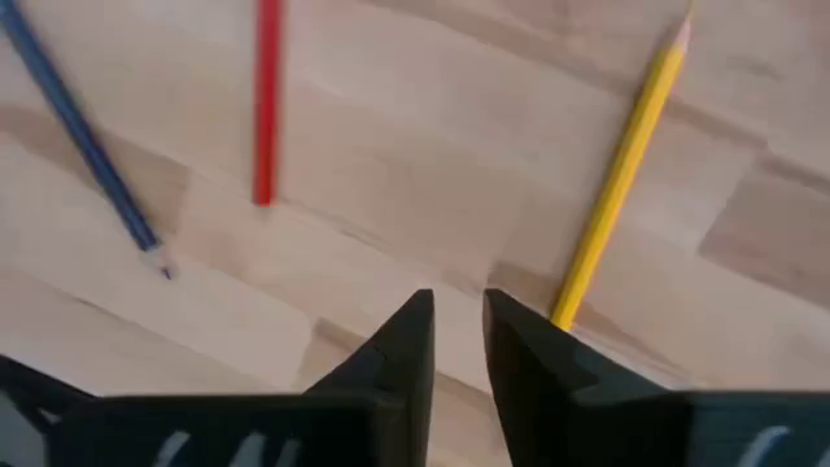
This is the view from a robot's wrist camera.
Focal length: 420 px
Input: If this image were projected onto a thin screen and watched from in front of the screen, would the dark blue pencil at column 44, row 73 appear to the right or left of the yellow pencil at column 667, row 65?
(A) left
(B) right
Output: A
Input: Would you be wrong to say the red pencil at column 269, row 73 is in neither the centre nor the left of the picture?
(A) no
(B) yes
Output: B
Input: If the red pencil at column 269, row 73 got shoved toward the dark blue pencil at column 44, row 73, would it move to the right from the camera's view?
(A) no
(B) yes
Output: A
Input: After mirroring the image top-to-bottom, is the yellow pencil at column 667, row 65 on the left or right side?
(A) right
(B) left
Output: A
